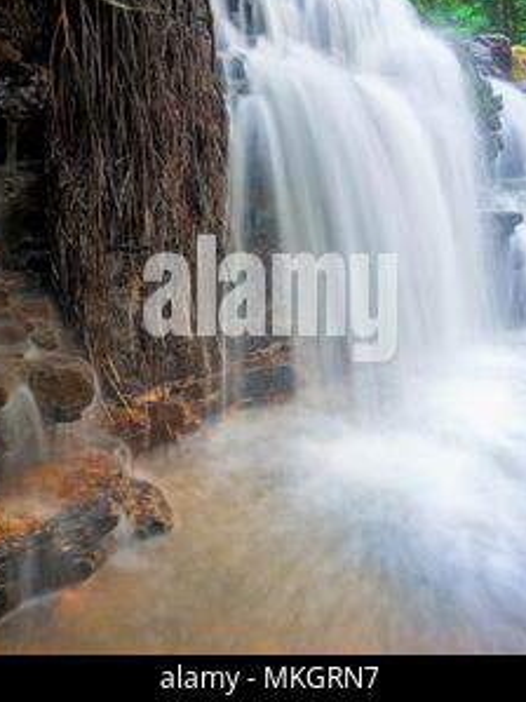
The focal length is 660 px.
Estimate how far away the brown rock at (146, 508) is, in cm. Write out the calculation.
Endpoints: (133, 477), (158, 536)
Physical size ~ 30.1 cm
Size in the image = sqrt((158 - 133)**2 + (536 - 477)**2) = 64 px
Distance = focal length * physical size / size in the image = 660 * 30.1 / 64 = 310.4 cm
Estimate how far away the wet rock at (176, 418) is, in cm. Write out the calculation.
Endpoints: (146, 422), (200, 422)
Physical size ~ 31.3 cm
Size in the image = 200 - 146 = 54 px
Distance = focal length * physical size / size in the image = 660 * 31.3 / 54 = 382.6 cm
